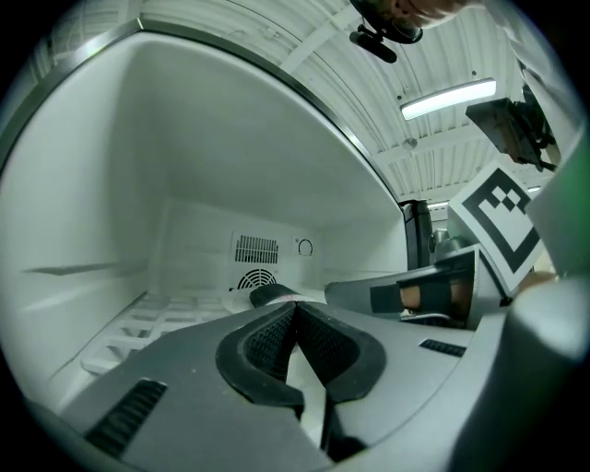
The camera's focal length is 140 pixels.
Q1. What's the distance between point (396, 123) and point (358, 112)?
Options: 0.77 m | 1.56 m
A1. 0.77 m

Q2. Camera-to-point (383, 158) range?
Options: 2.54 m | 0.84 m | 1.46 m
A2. 2.54 m

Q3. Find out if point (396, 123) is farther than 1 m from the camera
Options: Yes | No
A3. Yes

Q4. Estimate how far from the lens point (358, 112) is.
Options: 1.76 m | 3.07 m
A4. 1.76 m

